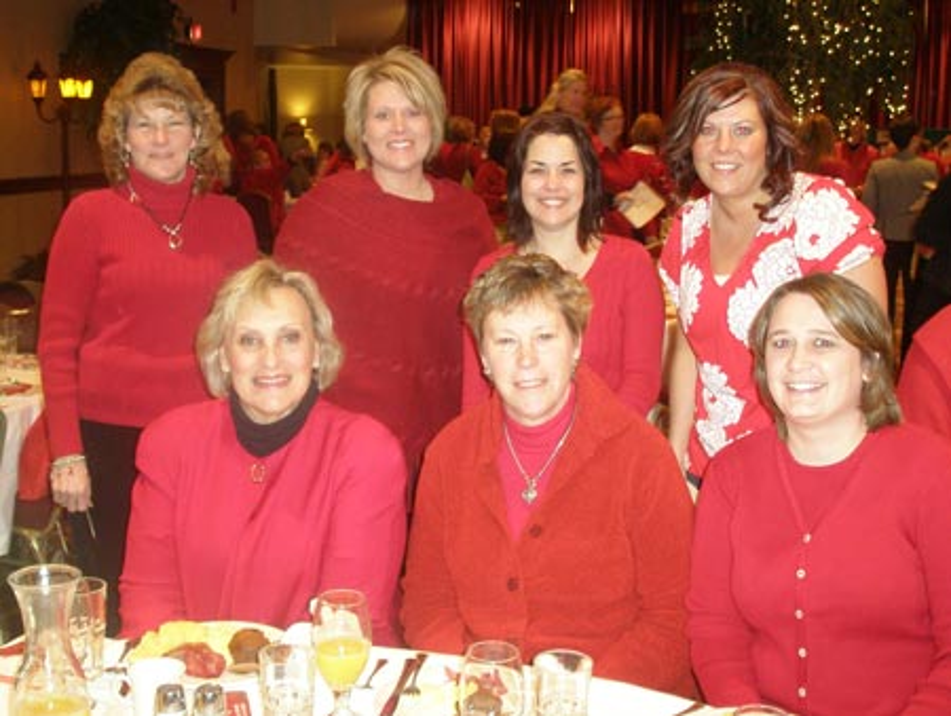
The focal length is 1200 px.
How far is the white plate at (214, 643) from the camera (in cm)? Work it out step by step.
Endpoints: (138, 640), (281, 640)
Physical span ~ 22.1 cm
Span in pixels = 281 - 138 = 143 px
Distance = focal length * physical span / span in pixels = 1200 * 22.1 / 143 = 185.5 cm
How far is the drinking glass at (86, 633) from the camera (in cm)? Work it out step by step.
Endpoints: (90, 576), (87, 677)
Physical span ~ 14.6 cm
Span in pixels = sqrt((90 - 87)**2 + (677 - 576)**2) = 101 px
Distance = focal length * physical span / span in pixels = 1200 * 14.6 / 101 = 173.5 cm
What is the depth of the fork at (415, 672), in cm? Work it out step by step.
Endpoints: (420, 654), (410, 695)
Physical span ~ 6.3 cm
Span in pixels = sqrt((420 - 410)**2 + (695 - 654)**2) = 42 px
Distance = focal length * physical span / span in pixels = 1200 * 6.3 / 42 = 180.0 cm
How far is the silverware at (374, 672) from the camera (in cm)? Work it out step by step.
Endpoints: (385, 658), (363, 688)
Physical span ~ 5.7 cm
Span in pixels = sqrt((385 - 363)**2 + (688 - 658)**2) = 37 px
Distance = focal length * physical span / span in pixels = 1200 * 5.7 / 37 = 184.9 cm
